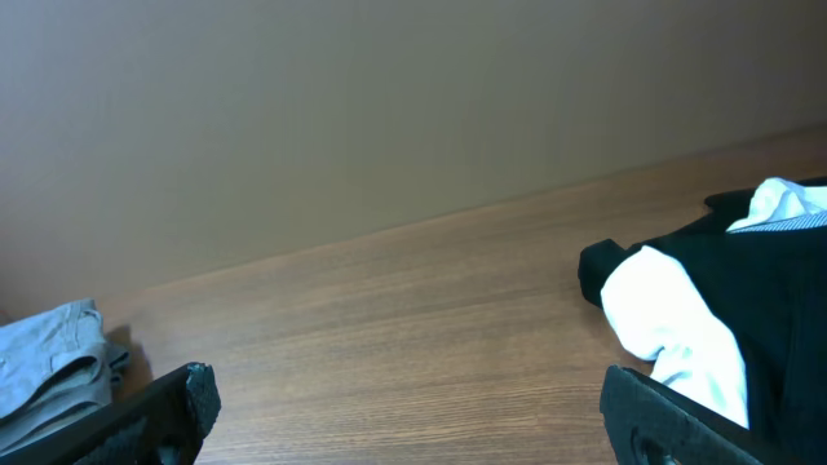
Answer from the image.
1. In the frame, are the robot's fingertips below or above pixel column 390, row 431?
above
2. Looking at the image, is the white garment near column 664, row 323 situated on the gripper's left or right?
right
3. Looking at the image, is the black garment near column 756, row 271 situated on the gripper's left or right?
right
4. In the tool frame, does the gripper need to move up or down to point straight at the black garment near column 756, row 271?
down
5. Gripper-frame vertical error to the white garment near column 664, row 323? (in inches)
4.2 in down
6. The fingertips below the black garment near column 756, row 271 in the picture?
yes
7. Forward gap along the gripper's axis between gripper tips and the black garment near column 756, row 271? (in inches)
8.2 in
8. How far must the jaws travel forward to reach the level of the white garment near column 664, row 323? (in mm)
165 mm
